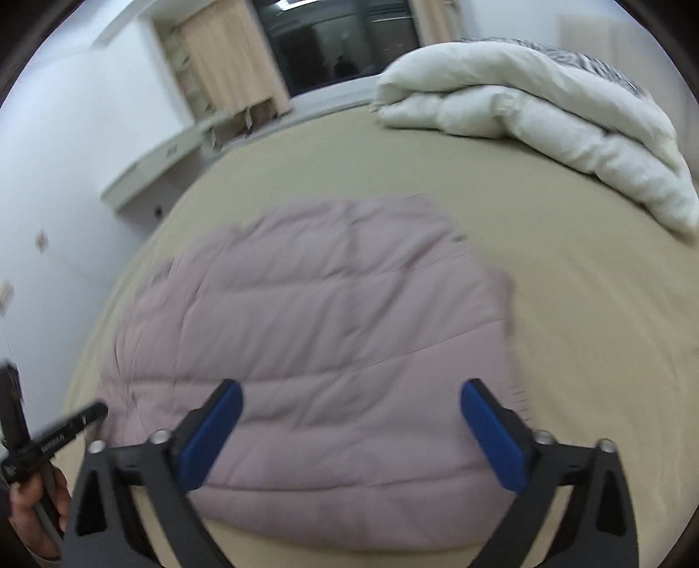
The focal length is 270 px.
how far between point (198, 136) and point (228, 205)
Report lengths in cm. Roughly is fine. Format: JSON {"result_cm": 173}
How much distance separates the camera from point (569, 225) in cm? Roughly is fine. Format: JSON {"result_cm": 26}
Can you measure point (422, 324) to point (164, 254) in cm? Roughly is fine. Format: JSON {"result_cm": 63}
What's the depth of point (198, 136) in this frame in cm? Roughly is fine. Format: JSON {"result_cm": 159}
